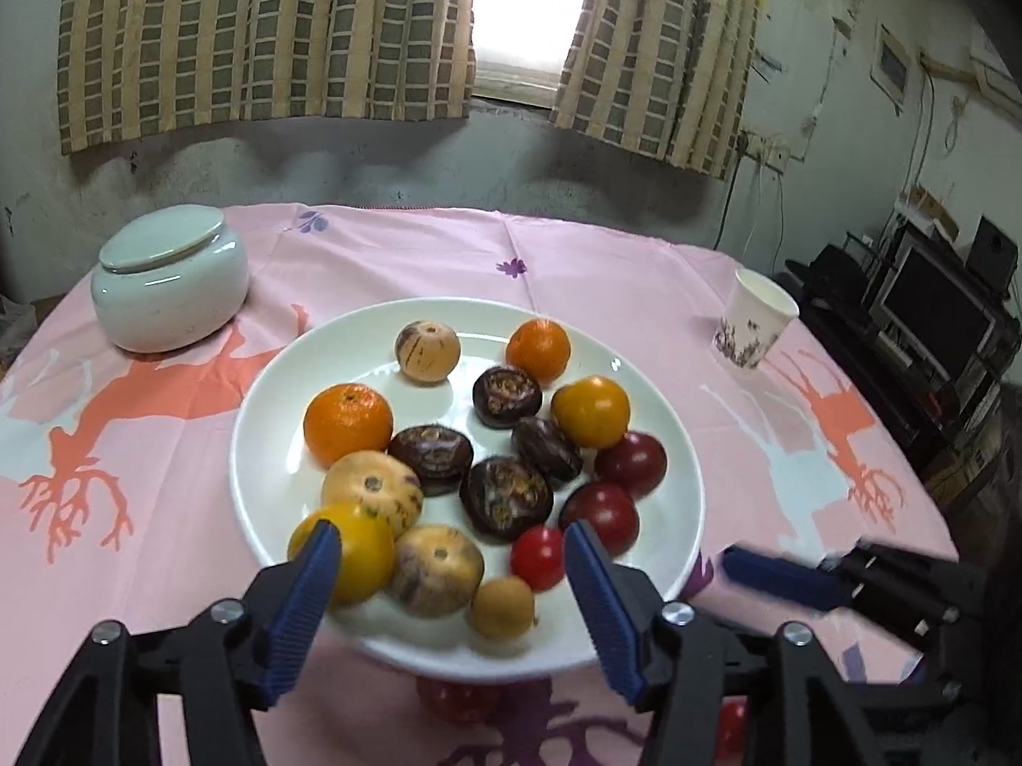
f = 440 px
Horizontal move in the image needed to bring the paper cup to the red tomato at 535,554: left.
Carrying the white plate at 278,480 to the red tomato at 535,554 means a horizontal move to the right in the frame.
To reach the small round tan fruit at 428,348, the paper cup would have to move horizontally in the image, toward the left.
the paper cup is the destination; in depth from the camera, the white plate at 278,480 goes farther
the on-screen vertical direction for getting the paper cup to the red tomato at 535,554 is down
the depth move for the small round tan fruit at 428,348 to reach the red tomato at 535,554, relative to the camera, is closer
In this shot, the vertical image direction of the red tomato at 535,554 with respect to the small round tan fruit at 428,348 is down.
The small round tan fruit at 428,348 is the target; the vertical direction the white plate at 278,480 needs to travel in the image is up.
